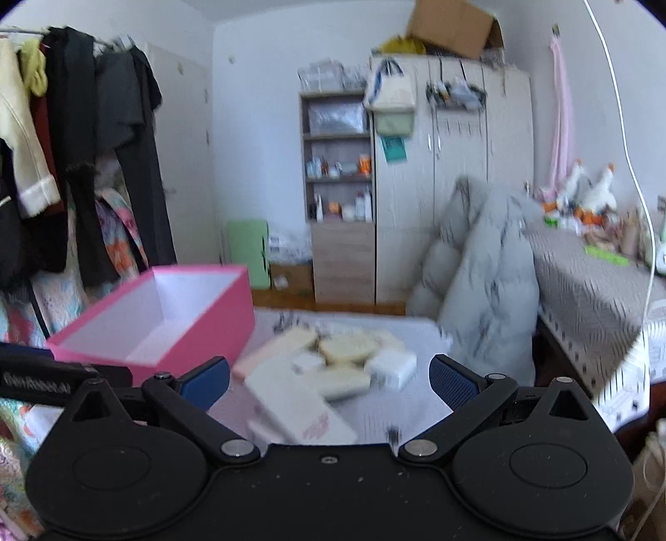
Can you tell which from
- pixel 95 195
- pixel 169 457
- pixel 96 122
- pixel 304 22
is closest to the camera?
pixel 169 457

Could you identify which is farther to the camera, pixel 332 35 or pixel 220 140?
pixel 220 140

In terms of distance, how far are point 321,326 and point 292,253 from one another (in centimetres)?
191.0

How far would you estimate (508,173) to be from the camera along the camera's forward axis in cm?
173.6

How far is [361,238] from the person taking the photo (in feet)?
6.961

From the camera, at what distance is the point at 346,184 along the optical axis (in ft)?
7.103

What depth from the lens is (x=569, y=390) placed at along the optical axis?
70 mm

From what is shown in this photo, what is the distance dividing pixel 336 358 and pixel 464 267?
1.787 feet

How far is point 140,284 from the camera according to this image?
1.574 feet

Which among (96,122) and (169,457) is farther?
(96,122)

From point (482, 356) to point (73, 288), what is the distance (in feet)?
4.360

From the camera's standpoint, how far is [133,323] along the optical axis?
457mm

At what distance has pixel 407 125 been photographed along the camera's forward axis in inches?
65.90

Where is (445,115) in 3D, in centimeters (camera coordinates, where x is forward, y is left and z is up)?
(165.1, -75.1, 110.7)

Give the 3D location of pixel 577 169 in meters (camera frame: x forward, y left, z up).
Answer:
(1.162, -1.332, 0.640)

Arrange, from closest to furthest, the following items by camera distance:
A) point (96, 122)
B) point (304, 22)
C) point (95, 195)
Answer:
1. point (96, 122)
2. point (95, 195)
3. point (304, 22)

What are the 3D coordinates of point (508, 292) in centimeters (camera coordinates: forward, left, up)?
(76.9, -50.8, -0.6)

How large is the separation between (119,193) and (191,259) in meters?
1.136

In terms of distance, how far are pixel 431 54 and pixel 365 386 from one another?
2.182 m

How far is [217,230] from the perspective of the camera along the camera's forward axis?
2545 millimetres

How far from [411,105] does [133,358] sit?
184.6 cm

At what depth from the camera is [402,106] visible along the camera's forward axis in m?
1.574

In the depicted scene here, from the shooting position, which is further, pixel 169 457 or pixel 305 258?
pixel 305 258
